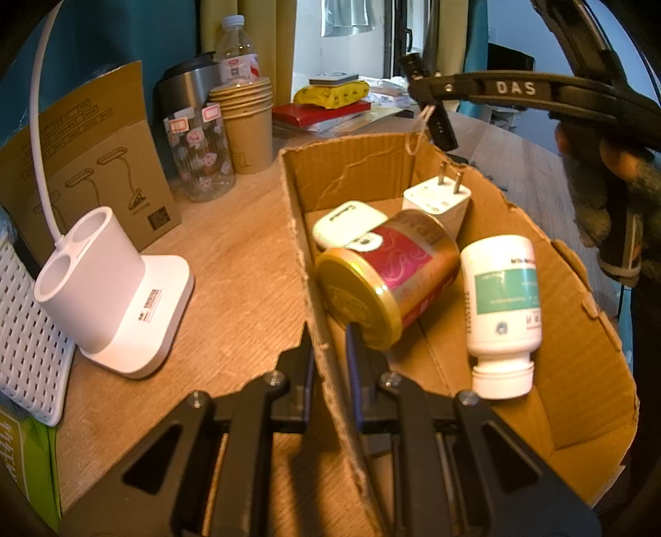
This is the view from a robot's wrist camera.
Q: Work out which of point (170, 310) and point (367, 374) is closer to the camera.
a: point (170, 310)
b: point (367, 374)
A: b: point (367, 374)
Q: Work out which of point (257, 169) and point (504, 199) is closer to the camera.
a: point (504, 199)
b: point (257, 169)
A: a: point (504, 199)
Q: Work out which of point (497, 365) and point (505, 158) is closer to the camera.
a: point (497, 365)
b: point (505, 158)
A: a: point (497, 365)
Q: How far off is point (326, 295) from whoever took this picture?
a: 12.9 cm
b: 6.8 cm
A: a: 12.9 cm
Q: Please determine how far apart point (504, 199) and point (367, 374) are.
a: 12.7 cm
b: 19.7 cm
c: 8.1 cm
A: a: 12.7 cm
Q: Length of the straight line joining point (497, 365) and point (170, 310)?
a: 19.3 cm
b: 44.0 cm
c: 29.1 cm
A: a: 19.3 cm
